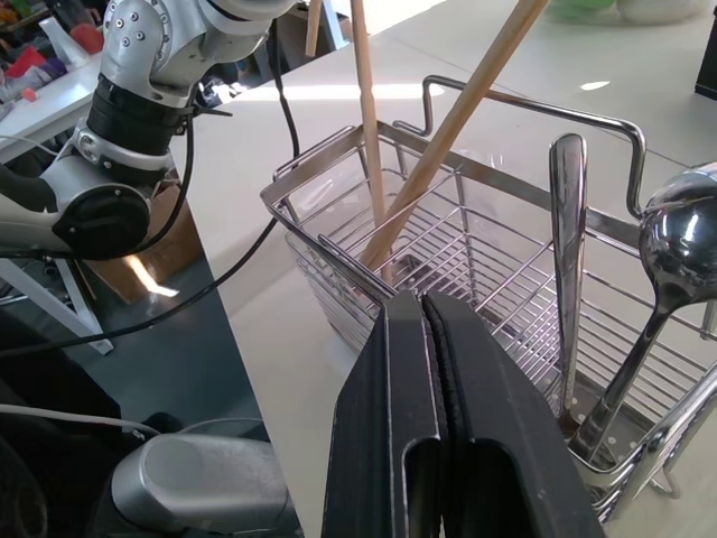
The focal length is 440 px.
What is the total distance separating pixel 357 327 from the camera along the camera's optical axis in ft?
0.868

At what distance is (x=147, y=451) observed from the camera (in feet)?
1.348

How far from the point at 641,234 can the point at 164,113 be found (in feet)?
0.944

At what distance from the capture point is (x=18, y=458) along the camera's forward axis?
0.868 feet

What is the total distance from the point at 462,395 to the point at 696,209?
0.440ft

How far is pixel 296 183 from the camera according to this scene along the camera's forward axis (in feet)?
0.809

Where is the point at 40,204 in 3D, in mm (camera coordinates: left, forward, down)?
(211, 293, -43)

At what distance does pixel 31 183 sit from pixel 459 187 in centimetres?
28.0

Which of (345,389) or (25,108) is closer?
(345,389)

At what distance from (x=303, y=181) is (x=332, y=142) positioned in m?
0.027

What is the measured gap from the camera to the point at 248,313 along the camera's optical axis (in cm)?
37.9

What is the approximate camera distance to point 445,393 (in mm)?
66

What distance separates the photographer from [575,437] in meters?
0.188

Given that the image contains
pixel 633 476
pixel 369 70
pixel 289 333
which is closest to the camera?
pixel 633 476

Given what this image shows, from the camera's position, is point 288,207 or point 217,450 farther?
point 217,450

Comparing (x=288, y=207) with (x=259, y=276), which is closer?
(x=288, y=207)

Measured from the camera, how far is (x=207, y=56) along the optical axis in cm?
27.3

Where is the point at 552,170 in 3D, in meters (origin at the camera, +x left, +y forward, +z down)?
(-0.073, 0.164, -0.037)

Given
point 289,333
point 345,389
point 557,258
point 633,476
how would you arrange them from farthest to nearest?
1. point 289,333
2. point 557,258
3. point 633,476
4. point 345,389

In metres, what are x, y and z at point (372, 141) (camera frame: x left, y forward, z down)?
(-0.010, 0.252, -0.073)

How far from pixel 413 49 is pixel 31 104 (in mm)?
990

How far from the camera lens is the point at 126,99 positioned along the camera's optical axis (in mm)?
285

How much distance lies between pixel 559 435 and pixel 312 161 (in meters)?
0.210
